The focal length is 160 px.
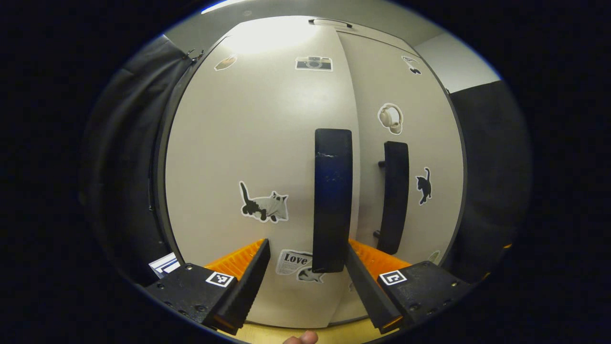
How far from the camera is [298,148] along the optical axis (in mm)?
150

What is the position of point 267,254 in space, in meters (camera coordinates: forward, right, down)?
(0.131, -0.037, 0.091)

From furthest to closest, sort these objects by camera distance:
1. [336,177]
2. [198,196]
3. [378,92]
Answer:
[378,92], [198,196], [336,177]

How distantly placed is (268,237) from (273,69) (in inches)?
9.23

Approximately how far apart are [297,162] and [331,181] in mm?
48

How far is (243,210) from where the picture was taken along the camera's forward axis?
0.486 feet

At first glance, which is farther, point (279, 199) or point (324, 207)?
point (279, 199)

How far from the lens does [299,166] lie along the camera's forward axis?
0.150 meters

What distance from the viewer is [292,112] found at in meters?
0.152

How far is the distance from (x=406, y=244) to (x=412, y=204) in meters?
0.071

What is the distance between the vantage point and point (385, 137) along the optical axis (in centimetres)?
16.7

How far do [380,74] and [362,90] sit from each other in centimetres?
6.4

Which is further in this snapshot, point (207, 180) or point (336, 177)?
point (207, 180)

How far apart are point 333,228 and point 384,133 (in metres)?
0.142

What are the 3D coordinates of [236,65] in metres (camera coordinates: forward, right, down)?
(0.156, -0.102, -0.185)

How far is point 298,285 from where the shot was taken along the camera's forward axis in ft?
0.476

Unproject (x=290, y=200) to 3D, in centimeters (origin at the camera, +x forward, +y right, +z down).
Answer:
(14.8, -1.3, 3.0)

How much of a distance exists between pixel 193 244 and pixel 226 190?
0.372 feet

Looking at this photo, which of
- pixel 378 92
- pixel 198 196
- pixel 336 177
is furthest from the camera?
pixel 378 92

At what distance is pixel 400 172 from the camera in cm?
13.2

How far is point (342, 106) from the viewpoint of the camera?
0.152 m

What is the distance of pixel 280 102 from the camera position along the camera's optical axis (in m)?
0.152
